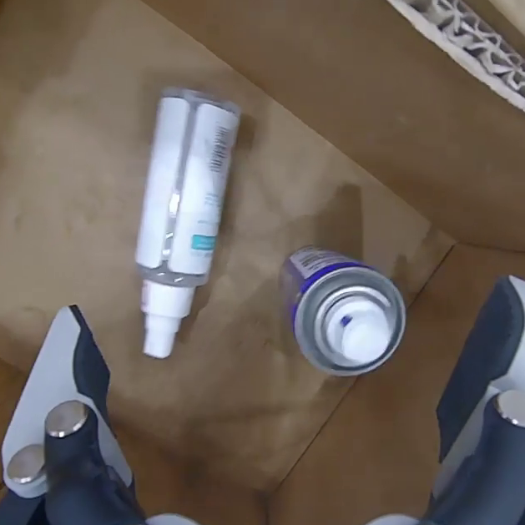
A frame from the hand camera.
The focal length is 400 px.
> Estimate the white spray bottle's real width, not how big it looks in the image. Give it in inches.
Approximately 1.6 in
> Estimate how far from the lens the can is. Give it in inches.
Approximately 6.4 in
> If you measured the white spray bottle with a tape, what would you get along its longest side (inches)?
Approximately 5.7 in
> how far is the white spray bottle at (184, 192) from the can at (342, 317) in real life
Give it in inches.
Approximately 4.1 in
